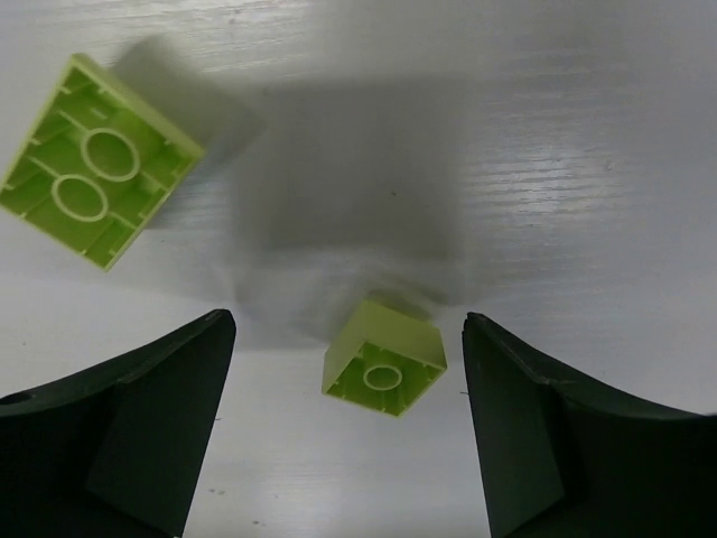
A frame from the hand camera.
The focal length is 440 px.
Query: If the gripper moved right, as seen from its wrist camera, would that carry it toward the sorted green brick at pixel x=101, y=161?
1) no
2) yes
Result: 1) no
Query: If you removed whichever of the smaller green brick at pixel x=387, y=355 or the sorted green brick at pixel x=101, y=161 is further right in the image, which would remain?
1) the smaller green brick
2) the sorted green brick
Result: 2) the sorted green brick
